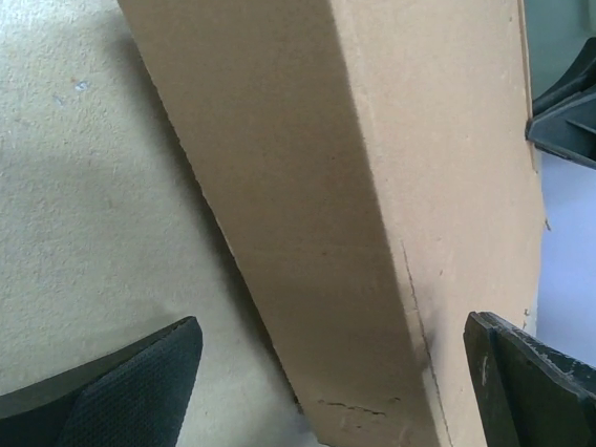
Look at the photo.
Query: How far forward is the box at 345,100, measured from the fingertips along where the gripper points in centimetres?
Result: 1.3 centimeters
Query: I need to line up with the box at 345,100. How far sideways in centimetres?
Result: Right by 0.4 centimeters
